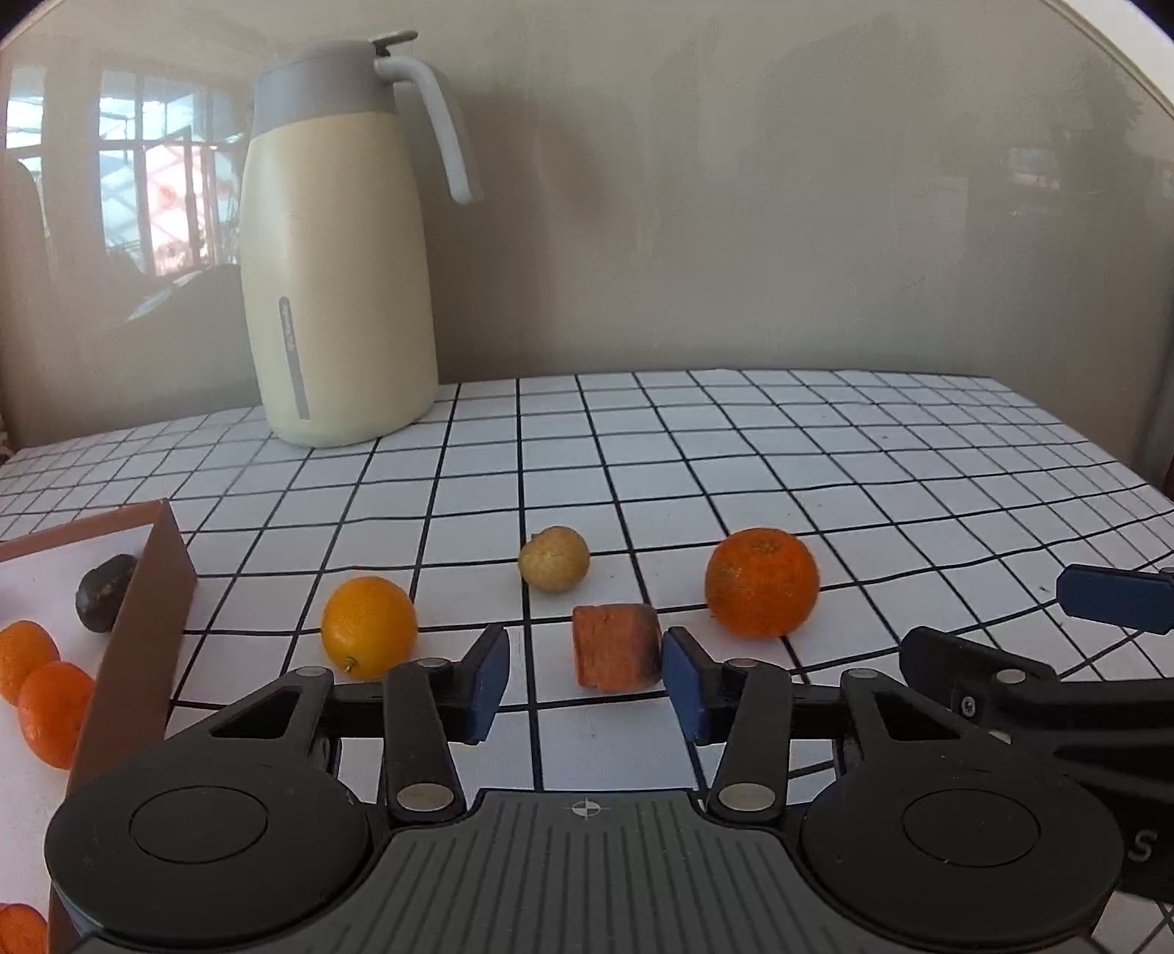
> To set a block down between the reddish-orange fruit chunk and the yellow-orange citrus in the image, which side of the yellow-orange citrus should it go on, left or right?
right
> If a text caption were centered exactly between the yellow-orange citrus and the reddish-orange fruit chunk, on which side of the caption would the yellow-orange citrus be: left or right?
left
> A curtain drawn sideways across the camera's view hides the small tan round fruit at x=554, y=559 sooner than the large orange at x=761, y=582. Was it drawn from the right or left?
left
